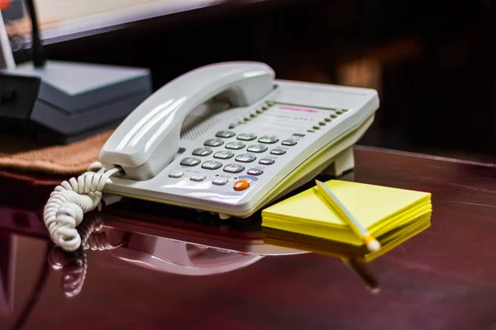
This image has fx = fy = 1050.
The real-world length of the stack of yellow paper comes to approximately 11.4 cm.
In the depth comparison of the white telephone and the stack of yellow paper, the closer one is the stack of yellow paper.
The telephone cord at <74, 205> sits 74.6 cm from the camera.
